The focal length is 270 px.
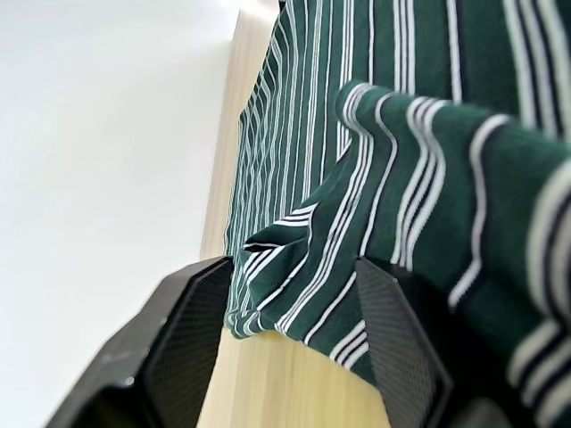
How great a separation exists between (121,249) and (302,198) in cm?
49.5

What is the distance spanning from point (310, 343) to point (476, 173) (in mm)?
104

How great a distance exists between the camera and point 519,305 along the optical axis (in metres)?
0.064

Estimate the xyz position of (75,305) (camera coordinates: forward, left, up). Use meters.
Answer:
(0.489, 0.388, -0.138)

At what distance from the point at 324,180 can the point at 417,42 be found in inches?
2.78

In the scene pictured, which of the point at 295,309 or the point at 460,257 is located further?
the point at 295,309

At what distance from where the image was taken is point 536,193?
60 millimetres

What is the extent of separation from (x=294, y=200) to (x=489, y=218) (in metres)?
0.136

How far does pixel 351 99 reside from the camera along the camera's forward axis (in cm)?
11.8

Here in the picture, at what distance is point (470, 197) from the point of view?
0.074 m

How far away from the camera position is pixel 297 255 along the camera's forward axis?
15.6 centimetres

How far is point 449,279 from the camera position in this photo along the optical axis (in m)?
0.076

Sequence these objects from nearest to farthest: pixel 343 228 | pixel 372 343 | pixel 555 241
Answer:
pixel 555 241 < pixel 372 343 < pixel 343 228

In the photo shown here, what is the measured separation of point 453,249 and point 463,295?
0.046 ft

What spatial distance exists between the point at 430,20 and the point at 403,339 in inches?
4.35

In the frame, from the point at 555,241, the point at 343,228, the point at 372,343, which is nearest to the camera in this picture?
the point at 555,241

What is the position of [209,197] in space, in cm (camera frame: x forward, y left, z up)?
(57.2, 17.1, 6.7)

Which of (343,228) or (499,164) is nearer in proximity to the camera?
(499,164)

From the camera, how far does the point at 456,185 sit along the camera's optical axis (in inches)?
3.09

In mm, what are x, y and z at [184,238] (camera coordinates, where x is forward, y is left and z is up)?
(592, 231, -21)

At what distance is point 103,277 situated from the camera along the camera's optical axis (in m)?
0.517

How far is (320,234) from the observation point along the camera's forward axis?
13.8cm

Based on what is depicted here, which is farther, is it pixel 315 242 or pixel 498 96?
pixel 315 242
